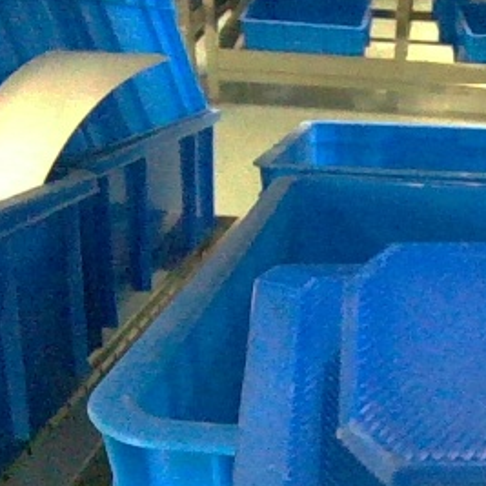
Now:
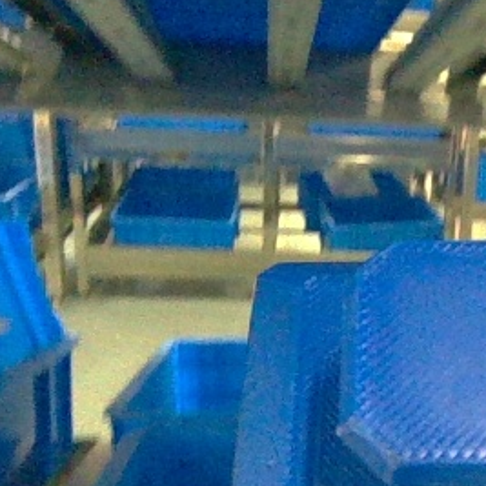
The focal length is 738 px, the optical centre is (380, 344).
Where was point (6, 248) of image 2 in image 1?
[153, 9]
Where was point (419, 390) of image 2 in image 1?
moved
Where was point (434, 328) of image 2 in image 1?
moved
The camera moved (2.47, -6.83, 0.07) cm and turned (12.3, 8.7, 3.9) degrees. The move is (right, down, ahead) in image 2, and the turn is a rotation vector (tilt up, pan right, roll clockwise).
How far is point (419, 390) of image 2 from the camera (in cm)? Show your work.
Match in image 1: it moved, so can't triangulate
Depth ~ 6.2 cm
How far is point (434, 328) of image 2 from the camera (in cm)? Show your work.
Match in image 1: it moved, so can't triangulate
Depth ~ 6.7 cm
